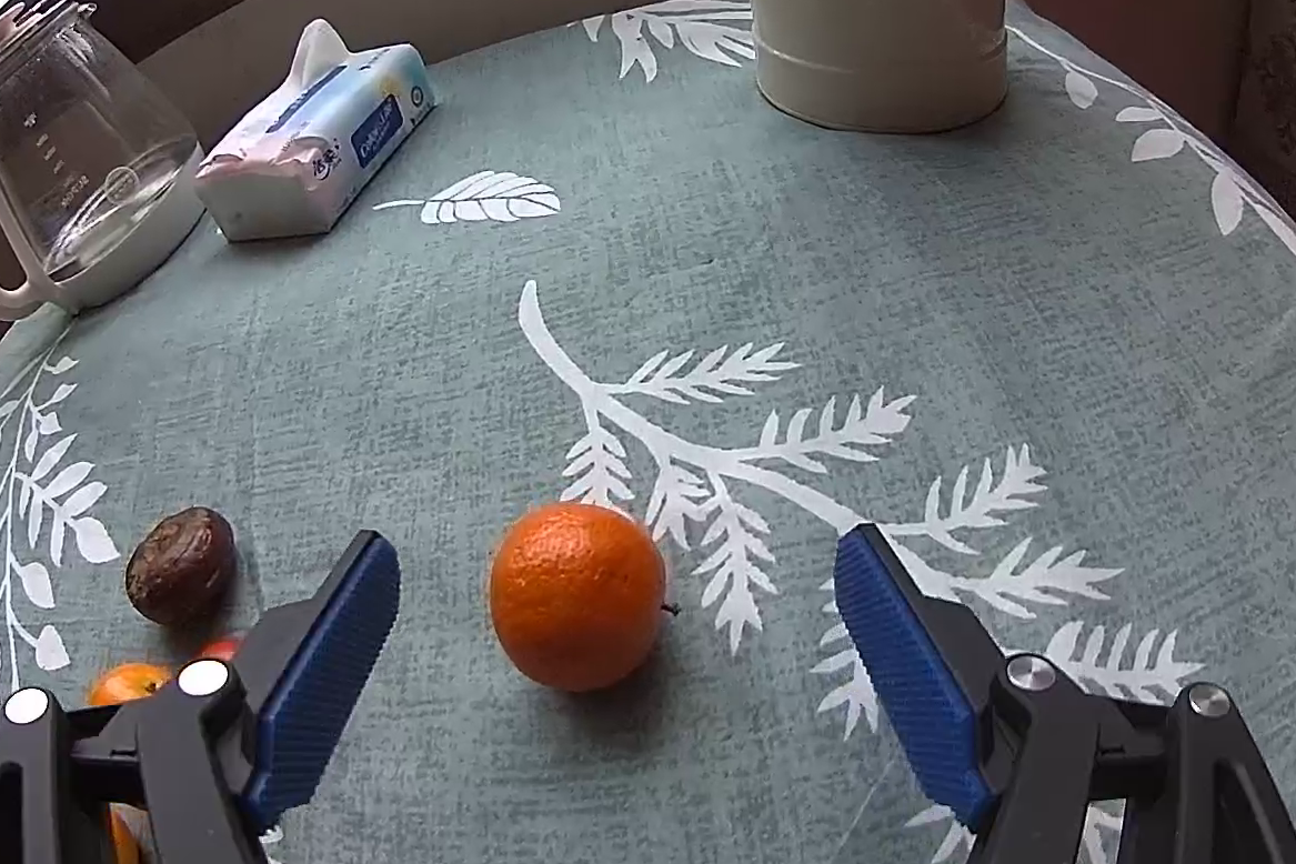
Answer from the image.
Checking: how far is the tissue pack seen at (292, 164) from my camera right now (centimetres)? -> 29 centimetres
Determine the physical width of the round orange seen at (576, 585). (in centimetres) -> 3 centimetres
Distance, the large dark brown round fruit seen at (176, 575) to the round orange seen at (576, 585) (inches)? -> 5 inches
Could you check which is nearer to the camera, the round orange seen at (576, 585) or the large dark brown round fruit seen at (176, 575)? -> the round orange
